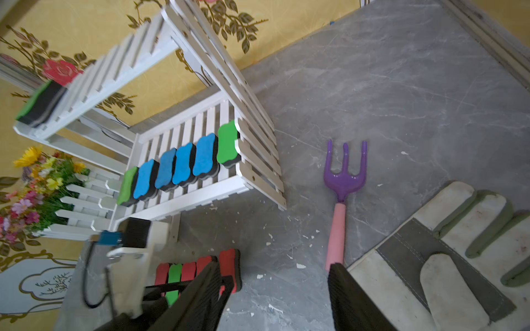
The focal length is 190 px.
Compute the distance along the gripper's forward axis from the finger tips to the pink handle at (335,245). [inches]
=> About 5.7 inches
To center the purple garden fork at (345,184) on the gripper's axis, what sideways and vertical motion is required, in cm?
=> Right by 13.0 centimeters; down by 8.7 centimeters
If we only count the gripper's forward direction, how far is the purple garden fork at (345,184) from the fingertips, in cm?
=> About 22.2 centimeters
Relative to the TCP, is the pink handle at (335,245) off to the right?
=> Yes
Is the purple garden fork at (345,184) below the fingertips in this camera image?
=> No
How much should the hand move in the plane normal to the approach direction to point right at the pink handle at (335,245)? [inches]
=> Right by 3.9 inches; down by 5.6 inches
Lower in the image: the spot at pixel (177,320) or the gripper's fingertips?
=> The spot at pixel (177,320)
